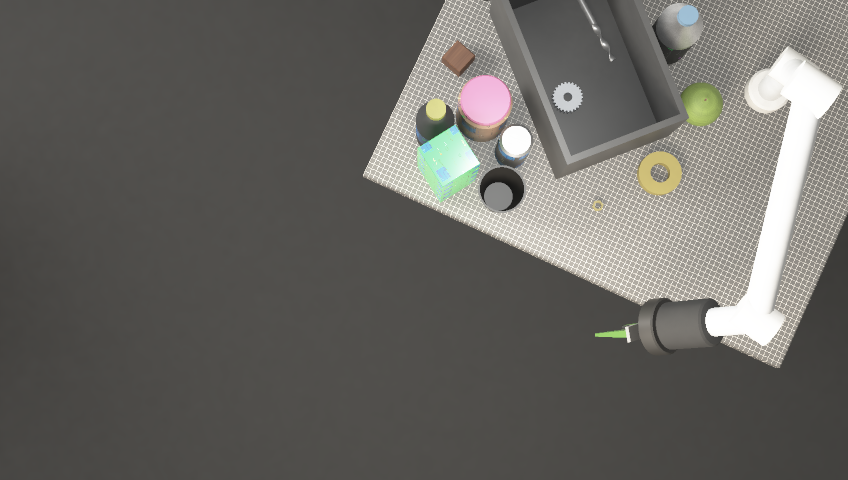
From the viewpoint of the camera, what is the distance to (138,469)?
288.9 cm

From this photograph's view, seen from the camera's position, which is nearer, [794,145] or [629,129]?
[794,145]

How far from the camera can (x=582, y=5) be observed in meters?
2.202

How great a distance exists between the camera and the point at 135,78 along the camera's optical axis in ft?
9.724

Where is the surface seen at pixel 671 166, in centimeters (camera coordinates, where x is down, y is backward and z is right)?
(-12.0, -217.5, 40.4)

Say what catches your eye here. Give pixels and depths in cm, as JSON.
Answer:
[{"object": "cube", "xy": [458, 58], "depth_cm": 216.9}, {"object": "box", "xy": [447, 163], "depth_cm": 199.0}]

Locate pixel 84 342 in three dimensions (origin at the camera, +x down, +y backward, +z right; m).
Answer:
(0.224, -2.913, -0.742)

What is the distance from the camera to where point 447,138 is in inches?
78.47

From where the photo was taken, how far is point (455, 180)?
200.5 centimetres

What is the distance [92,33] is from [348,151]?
24.83 inches

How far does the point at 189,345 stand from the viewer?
2.913m

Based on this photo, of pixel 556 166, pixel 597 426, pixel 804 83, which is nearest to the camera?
pixel 804 83

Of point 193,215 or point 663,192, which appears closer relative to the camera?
point 663,192

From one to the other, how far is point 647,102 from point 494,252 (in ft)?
2.641

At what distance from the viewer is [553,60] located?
220.5 cm

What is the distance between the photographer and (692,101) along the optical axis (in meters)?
2.141

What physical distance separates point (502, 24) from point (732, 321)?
0.611m

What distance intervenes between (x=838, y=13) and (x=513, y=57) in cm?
55.7
